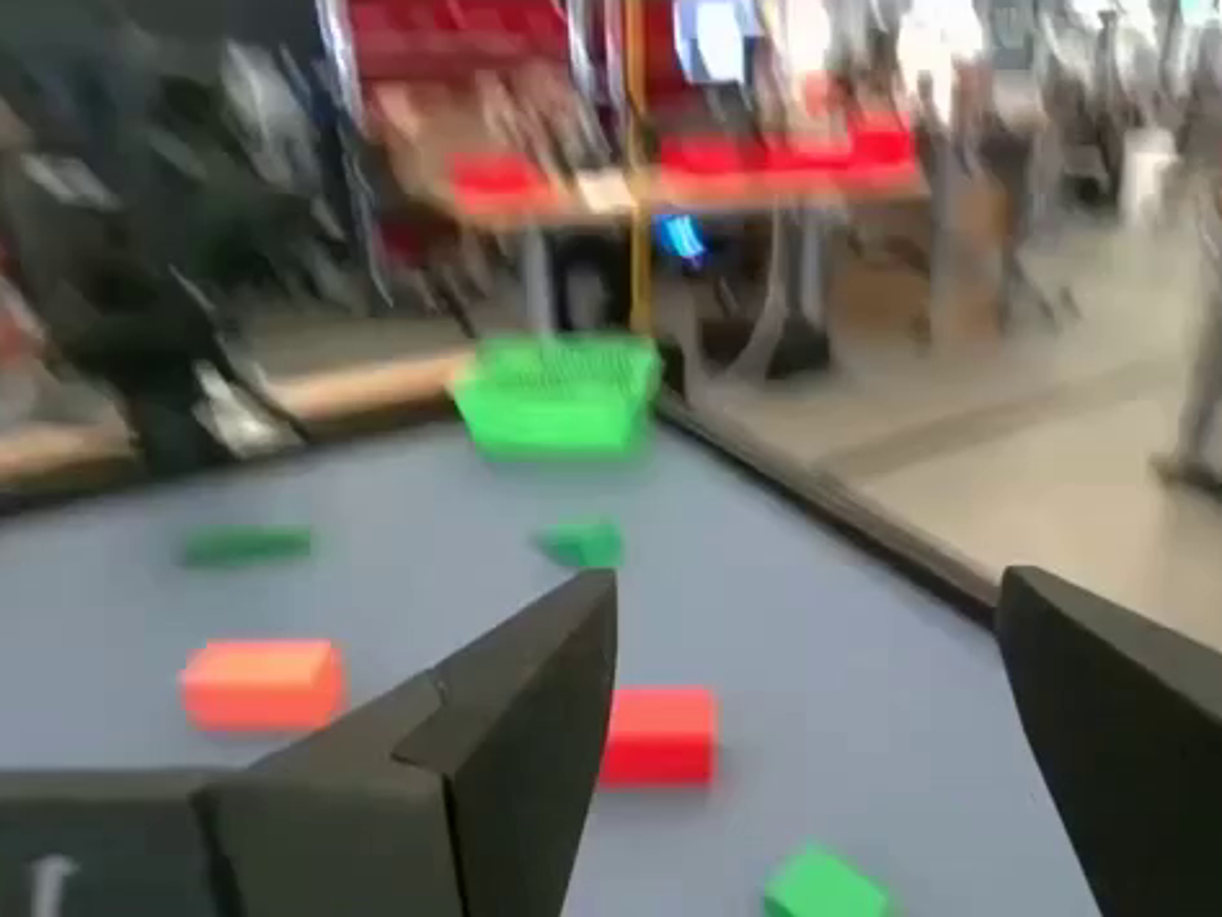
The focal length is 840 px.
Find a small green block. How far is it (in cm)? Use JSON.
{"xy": [812, 876], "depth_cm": 29.7}
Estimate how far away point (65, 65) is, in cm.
45.0
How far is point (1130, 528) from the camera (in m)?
2.23
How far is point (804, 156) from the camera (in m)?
2.78
